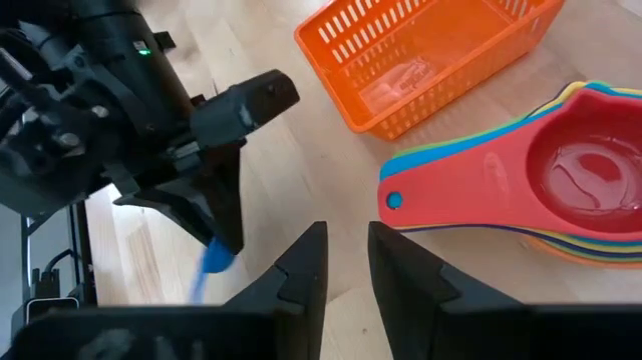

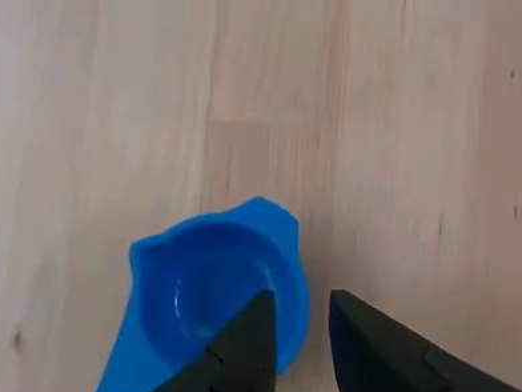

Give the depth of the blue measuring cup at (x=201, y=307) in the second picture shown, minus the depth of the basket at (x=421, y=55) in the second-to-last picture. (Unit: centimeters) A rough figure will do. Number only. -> -12
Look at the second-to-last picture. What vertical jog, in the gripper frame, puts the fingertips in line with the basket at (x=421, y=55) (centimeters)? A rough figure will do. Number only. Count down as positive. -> -6
